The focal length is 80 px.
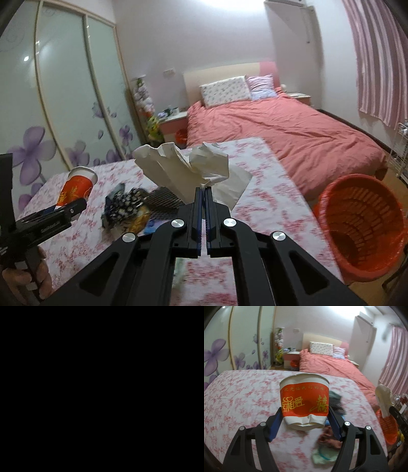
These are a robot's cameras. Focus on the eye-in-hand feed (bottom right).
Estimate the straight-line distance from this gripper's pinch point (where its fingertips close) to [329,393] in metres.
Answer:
0.226

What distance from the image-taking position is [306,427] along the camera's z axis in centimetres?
9.3

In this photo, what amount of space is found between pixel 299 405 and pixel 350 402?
32.1 cm

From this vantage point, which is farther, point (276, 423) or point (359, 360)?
point (359, 360)

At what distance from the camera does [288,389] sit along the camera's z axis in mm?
116

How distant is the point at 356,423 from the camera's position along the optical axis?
238 millimetres

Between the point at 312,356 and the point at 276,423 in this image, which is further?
the point at 312,356

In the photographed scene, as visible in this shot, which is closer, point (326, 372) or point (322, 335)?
point (326, 372)

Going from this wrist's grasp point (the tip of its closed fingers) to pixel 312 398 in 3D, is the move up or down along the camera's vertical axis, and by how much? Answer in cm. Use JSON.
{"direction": "up", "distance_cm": 2.3}

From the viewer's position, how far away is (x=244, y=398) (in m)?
0.261

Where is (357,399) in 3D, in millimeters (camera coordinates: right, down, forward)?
(272, 55, 348)

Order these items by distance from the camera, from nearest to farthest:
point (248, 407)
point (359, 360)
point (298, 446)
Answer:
point (298, 446)
point (248, 407)
point (359, 360)

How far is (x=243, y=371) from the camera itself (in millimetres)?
434

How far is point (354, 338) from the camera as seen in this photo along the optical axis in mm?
1803

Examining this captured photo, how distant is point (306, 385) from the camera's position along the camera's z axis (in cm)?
11.2

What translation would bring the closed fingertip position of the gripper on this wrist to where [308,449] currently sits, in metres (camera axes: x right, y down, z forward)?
(0.007, 0.127, 0.035)

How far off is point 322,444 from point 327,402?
15.4 centimetres

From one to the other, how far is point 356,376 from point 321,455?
4.887 ft

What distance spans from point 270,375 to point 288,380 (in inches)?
13.73

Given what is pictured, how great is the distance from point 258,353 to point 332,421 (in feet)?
5.575

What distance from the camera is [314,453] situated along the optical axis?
15.6 cm

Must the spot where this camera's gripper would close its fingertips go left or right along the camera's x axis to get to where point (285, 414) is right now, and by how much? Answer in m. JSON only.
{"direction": "left", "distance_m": 0.026}

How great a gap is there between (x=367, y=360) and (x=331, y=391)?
10.420ft

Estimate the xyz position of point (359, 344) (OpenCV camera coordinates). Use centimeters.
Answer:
(185.6, -155.4, 192.8)

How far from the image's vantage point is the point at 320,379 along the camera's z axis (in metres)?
0.118

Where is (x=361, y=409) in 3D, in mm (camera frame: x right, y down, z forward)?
(270, 94, 301)

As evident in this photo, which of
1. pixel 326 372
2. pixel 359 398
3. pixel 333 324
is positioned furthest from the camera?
pixel 333 324
